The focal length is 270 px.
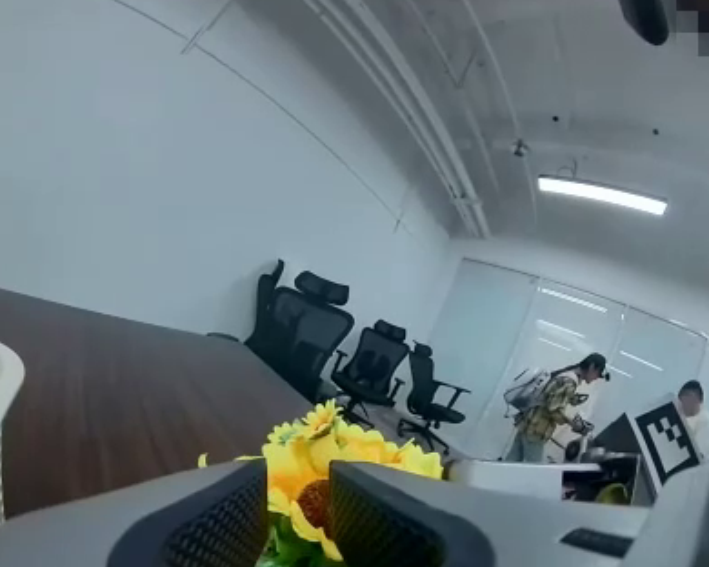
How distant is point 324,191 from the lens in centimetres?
217.1

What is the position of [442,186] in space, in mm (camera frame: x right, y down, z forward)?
(1148, -1259, 3531)

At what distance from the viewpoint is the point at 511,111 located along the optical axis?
195.1 cm

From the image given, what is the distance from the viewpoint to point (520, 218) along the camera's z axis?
11.438 feet

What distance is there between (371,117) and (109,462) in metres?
2.808

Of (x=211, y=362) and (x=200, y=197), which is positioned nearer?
(x=211, y=362)

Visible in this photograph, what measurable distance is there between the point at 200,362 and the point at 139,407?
0.236 metres

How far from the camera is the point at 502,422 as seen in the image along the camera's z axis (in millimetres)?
2812

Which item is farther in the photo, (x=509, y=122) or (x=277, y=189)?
(x=509, y=122)

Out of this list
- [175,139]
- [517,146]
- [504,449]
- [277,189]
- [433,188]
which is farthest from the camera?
[433,188]

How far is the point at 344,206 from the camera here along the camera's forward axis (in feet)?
7.726

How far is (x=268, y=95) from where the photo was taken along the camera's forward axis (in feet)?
5.377

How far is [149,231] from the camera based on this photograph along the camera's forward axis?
1.295 meters

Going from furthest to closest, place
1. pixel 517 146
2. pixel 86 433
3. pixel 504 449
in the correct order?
1. pixel 504 449
2. pixel 517 146
3. pixel 86 433

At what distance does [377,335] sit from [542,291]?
2.125 metres

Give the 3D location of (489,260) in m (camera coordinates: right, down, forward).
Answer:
(1.777, -0.322, 3.559)

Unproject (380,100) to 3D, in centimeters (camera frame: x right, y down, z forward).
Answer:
(29.1, -171.1, 241.6)

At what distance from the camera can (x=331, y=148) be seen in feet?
6.982

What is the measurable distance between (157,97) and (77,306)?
1260 millimetres

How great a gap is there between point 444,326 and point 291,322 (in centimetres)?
261.5

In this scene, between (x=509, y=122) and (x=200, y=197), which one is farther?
(x=509, y=122)

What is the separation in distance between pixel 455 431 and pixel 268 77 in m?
3.909

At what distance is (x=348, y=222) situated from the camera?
2.422 meters
